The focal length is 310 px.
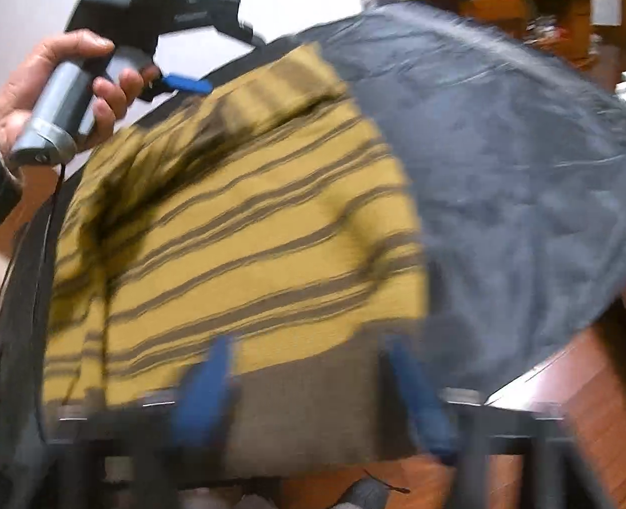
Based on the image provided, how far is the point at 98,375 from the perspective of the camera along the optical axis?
0.19 m

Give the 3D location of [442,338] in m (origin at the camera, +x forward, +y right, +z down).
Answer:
(0.147, 0.067, 0.044)

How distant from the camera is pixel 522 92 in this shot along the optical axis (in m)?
0.23

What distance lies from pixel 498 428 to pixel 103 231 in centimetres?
37.7

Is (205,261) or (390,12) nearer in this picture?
(205,261)

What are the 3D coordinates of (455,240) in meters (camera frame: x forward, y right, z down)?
(0.175, 0.087, -0.008)

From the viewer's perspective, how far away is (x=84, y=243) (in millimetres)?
262

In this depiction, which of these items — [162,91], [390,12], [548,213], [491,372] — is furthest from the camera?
[390,12]

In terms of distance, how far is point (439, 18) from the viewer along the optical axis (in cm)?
35.2

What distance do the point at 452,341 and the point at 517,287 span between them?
51mm

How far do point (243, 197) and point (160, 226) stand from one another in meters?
0.09

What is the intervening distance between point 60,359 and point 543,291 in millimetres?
394

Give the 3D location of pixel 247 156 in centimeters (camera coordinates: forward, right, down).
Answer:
(29.1, -6.5, -9.7)

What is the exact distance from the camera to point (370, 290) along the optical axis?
166 mm

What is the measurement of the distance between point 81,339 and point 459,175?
353mm

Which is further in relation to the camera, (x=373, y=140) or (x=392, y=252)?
(x=373, y=140)

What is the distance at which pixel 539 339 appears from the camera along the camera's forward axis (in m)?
0.13

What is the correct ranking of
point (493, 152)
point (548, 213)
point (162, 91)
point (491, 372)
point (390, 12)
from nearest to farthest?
point (491, 372), point (548, 213), point (493, 152), point (162, 91), point (390, 12)

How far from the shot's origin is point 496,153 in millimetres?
202

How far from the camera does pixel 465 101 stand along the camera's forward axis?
0.25 metres

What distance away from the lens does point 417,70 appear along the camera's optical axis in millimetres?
304

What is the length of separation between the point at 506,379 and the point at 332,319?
0.328 feet

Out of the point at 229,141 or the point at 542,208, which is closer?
the point at 542,208
